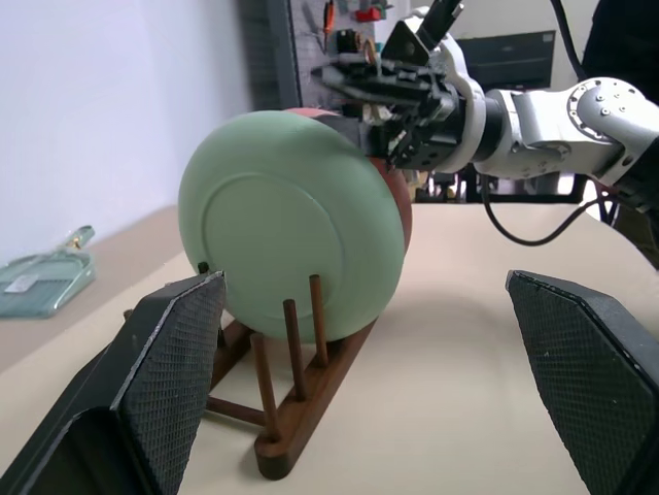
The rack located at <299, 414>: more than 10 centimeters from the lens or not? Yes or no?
yes
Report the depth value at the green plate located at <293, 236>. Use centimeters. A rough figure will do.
28 centimeters
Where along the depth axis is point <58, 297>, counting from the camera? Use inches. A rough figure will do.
20 inches
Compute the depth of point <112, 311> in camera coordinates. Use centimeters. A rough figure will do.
47 centimeters
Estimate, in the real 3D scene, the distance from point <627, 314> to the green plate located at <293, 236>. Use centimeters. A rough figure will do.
23 centimeters
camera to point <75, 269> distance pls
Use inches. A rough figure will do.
22 inches
